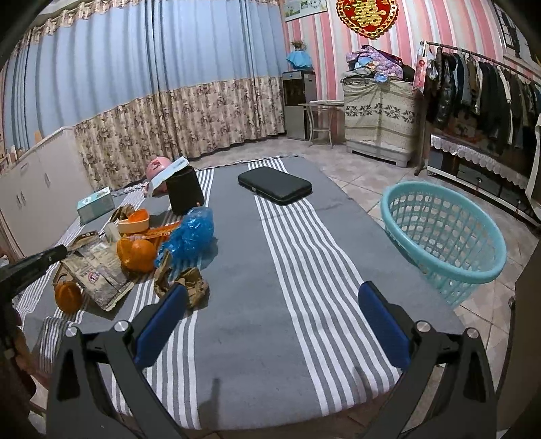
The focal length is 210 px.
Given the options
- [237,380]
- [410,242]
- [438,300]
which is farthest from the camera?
[410,242]

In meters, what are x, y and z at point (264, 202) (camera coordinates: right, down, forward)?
(-0.013, -0.033, 0.364)

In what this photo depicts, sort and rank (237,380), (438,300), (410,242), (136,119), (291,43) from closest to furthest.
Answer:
(237,380) → (438,300) → (410,242) → (136,119) → (291,43)

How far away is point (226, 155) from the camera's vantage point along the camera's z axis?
244.1 cm

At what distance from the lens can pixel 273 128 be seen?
2.904m

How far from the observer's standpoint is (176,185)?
0.331m

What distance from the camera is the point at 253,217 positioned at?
1.065 ft

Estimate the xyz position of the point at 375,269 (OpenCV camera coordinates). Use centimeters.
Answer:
(11.7, 5.4, 20.8)

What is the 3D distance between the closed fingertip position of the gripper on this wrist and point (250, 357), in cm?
7.6

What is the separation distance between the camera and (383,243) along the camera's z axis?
0.243 meters

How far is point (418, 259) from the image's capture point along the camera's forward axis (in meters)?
0.197

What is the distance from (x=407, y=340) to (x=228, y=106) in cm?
287.4

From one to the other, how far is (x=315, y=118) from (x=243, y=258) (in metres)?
2.742

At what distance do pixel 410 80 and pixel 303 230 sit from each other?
84.50 inches

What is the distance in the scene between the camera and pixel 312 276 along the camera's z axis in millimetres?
214

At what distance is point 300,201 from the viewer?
13.92 inches

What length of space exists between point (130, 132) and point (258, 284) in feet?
7.871

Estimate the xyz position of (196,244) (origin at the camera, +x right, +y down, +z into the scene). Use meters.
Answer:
(-0.088, 0.027, 0.235)

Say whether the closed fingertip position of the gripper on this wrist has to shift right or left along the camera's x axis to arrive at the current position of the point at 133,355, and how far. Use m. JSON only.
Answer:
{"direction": "left", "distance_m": 0.050}

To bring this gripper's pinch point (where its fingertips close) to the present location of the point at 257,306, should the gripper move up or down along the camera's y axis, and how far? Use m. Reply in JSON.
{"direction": "down", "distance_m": 0.045}

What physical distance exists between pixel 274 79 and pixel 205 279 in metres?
3.143

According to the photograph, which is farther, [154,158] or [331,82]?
[331,82]

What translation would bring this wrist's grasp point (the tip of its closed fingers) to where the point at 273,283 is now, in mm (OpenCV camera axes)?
(1, 29, 82)

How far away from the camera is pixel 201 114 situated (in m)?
2.226

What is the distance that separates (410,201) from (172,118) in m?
2.476

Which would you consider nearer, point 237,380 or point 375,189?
point 237,380

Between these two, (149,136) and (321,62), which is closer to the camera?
(149,136)
